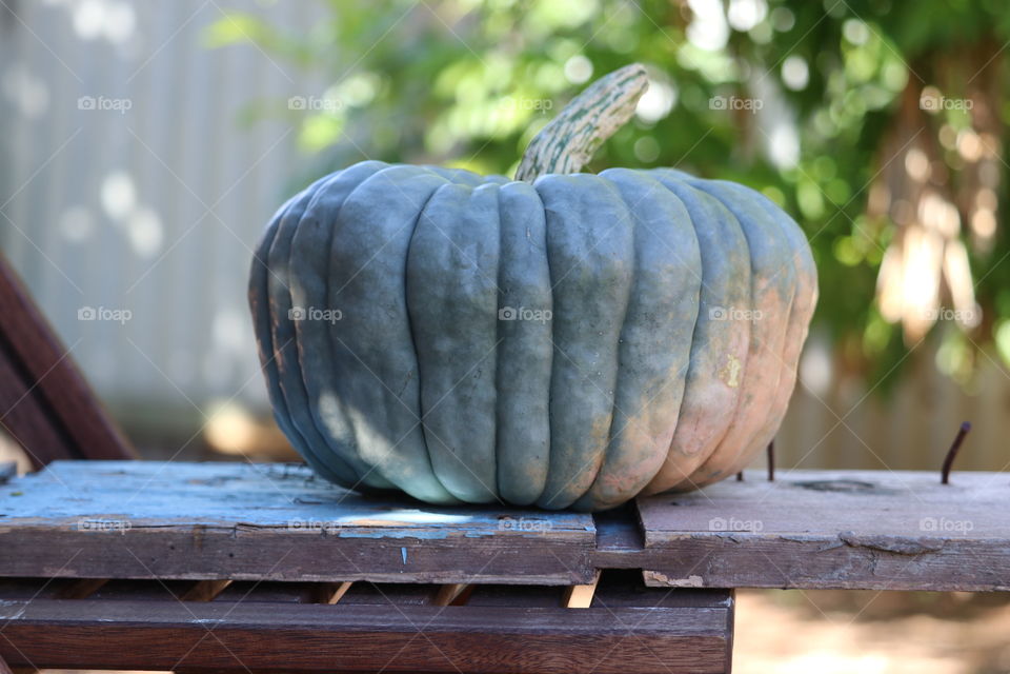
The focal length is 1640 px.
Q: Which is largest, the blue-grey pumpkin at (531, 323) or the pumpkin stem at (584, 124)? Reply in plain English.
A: The blue-grey pumpkin is the larger one.
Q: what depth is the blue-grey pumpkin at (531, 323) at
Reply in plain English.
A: Depth: 30.4 inches.
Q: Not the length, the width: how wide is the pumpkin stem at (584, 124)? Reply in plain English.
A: About 1.1 inches, judging by the image.
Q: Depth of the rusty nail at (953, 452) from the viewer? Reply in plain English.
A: I'd estimate 34.7 inches.
